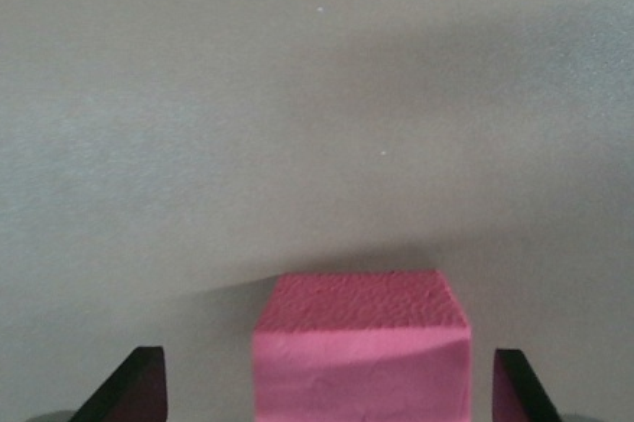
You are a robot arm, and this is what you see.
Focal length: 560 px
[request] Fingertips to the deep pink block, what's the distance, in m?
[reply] approx. 0.022 meters
